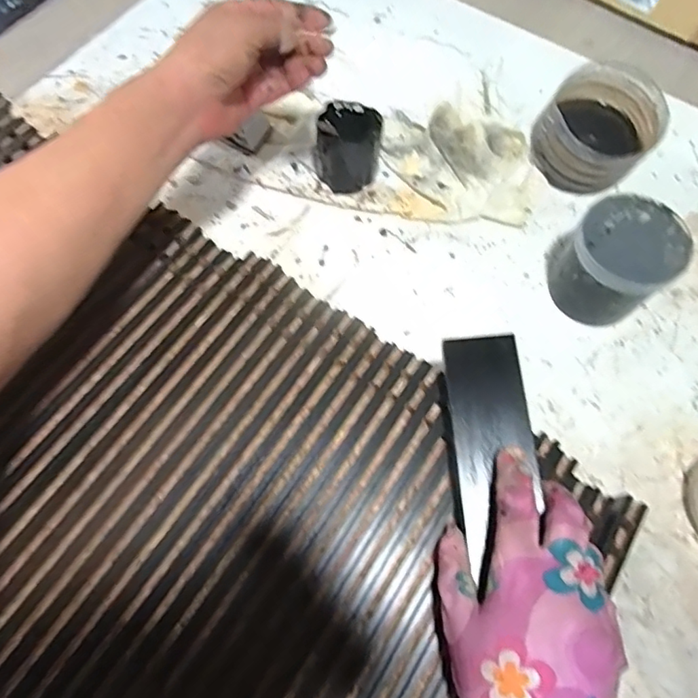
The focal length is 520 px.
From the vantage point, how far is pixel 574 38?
1.937 feet

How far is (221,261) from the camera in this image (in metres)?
0.416

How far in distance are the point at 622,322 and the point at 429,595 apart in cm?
28.6

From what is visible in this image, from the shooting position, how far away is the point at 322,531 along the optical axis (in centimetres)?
33.9

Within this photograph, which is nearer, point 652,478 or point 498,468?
point 498,468

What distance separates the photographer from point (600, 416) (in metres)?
0.422

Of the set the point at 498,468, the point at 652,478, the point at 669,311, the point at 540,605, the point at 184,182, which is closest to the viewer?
the point at 540,605

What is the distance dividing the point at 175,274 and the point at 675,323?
0.426 metres

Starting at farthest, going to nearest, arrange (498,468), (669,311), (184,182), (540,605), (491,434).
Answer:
(184,182)
(669,311)
(491,434)
(498,468)
(540,605)

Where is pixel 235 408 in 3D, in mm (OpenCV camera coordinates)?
(-80, 42, 370)

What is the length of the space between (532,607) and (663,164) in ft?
1.527

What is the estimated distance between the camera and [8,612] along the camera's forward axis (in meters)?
0.318

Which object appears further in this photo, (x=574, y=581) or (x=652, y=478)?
(x=652, y=478)

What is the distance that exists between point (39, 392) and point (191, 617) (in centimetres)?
18.9

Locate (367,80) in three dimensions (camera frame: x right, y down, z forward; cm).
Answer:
(2.0, -28.2, 54.9)

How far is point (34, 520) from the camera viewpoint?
0.338 m

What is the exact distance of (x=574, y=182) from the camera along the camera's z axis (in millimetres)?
501

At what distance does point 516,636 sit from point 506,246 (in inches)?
13.03

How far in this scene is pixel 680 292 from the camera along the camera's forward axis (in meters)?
0.468

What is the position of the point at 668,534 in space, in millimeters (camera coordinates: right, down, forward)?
(237, 137, 387)

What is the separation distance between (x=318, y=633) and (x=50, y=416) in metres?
0.232

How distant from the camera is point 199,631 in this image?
316mm
